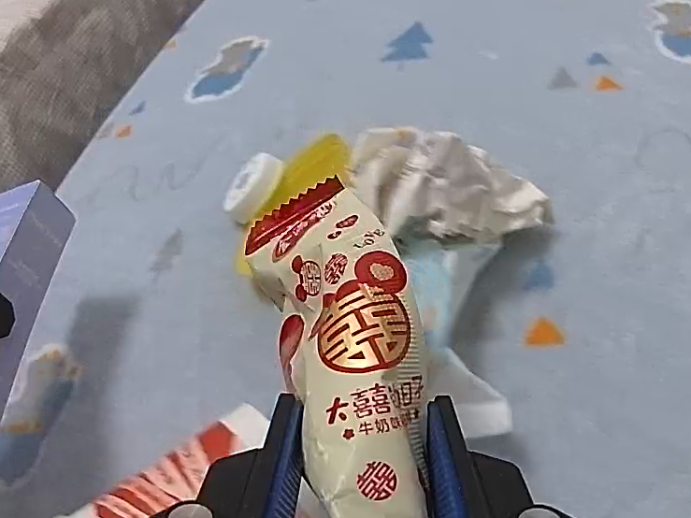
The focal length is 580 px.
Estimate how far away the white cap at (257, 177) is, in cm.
30.6
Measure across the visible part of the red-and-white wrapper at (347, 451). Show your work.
Real span ~ 2.3 cm
Opposite edges: (305, 463), (424, 430)
Apparent span = sqrt((424 - 305)**2 + (463 - 430)**2) = 123 px
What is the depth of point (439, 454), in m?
0.099
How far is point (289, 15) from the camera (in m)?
0.463
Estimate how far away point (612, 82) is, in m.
0.308
